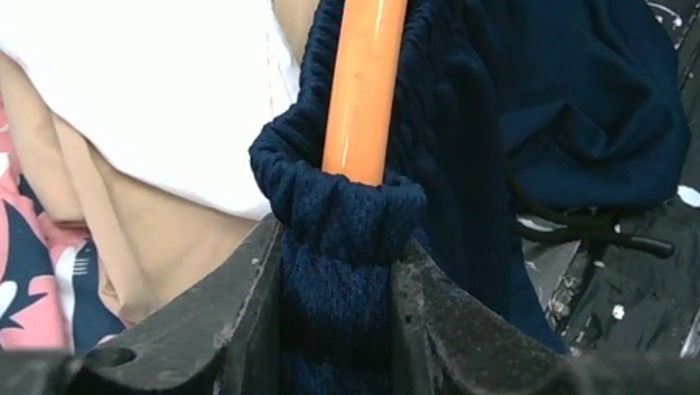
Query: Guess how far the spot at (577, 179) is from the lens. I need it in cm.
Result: 40.7 centimeters.
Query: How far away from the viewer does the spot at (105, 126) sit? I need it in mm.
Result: 384 millimeters.
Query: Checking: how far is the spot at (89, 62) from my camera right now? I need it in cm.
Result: 39.5 centimeters.
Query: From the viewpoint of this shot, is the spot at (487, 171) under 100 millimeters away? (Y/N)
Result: N.
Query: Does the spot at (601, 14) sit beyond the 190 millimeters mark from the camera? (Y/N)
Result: Y.
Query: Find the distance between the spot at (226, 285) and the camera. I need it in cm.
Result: 9.8 centimeters.
